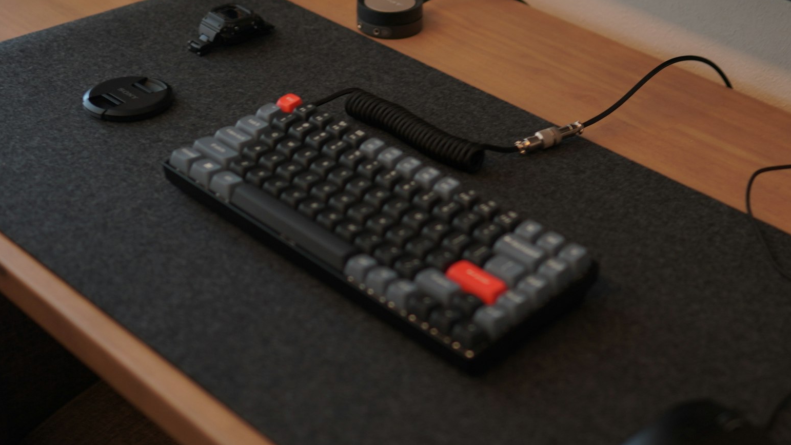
Where along the depth axis is the mechanical keyboard at (386, 229), counting from the camera?
Answer: 94.5cm
